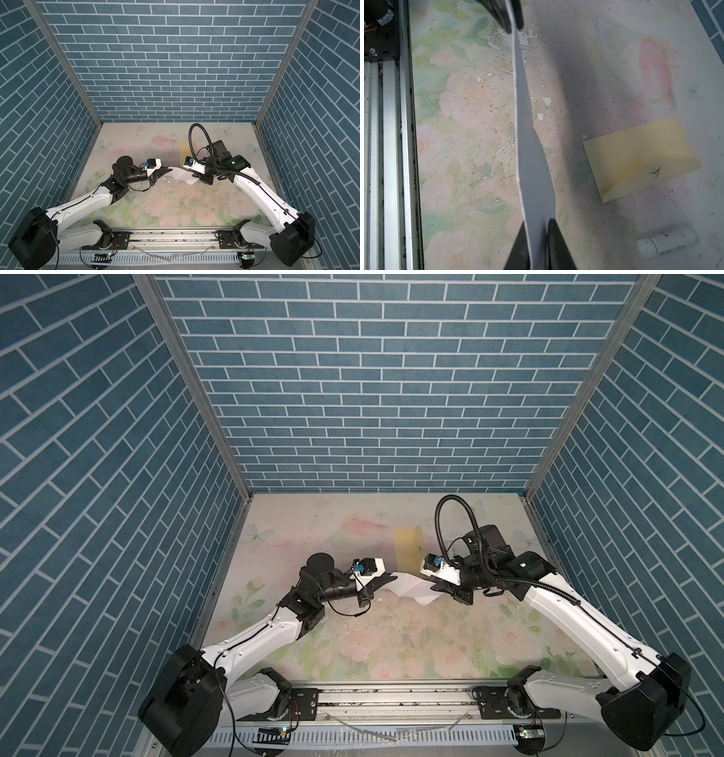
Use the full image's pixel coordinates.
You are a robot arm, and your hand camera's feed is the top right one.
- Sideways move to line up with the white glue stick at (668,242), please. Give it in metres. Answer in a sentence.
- The horizontal offset in the image from the tool tip to the white glue stick at (668,242) is 0.218 metres right.
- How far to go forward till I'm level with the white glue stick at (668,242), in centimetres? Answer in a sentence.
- Counting only the direction the gripper points, the white glue stick at (668,242) is ahead of the jaw tips by 9.9 centimetres.
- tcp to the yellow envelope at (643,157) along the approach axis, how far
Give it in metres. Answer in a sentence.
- Ignoring sideways offset, the yellow envelope at (643,157) is ahead of the fingertips along the gripper's axis by 0.204 metres.
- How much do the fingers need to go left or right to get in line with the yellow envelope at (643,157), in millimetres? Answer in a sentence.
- The left-right offset of the yellow envelope at (643,157) with respect to the end effector is 214 millimetres right.
